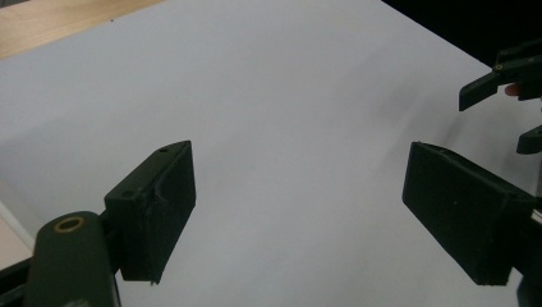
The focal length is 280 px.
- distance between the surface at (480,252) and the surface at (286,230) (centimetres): 17.1
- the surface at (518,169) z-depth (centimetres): 33.8
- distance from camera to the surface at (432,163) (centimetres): 8.9
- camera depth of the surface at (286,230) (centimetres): 23.4
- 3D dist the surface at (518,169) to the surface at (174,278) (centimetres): 40.5
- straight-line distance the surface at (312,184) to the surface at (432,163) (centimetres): 17.8
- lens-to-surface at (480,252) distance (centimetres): 7.3
